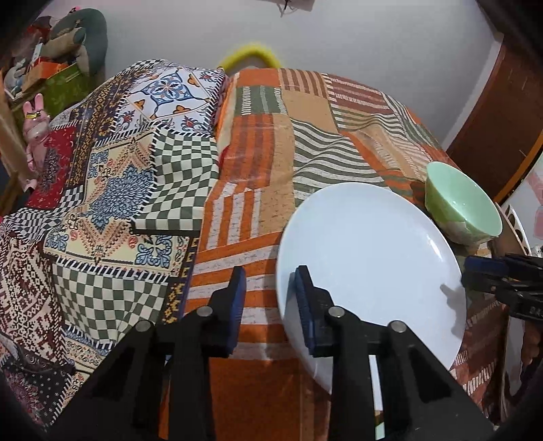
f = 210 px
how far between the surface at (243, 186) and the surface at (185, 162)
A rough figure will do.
95 millimeters
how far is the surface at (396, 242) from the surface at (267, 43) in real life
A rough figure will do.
1226 millimeters
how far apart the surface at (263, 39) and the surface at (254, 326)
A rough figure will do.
1281 millimeters
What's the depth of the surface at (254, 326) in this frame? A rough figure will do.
124 millimeters
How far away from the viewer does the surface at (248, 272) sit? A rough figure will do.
154 millimeters
